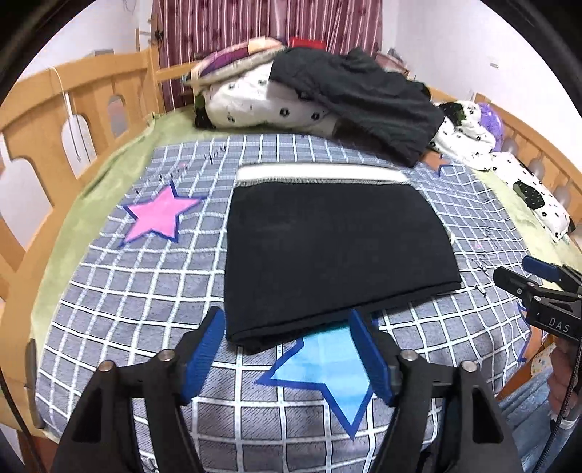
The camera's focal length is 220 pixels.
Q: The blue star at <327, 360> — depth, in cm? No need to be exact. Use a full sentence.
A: From the lens, the blue star at <327, 360> is about 20 centimeters away.
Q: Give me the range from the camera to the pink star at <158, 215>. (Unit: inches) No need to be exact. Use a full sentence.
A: The z-distance from the camera to the pink star at <158, 215> is 14 inches.
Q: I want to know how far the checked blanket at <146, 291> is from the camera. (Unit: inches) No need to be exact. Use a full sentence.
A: The distance between the lens and the checked blanket at <146, 291> is 10 inches.
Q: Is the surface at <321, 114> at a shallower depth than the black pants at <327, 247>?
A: nope
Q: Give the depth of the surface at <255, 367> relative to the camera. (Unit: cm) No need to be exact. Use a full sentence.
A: The estimated depth of the surface at <255, 367> from the camera is 20 centimeters.
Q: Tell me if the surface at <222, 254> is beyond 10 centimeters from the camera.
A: yep
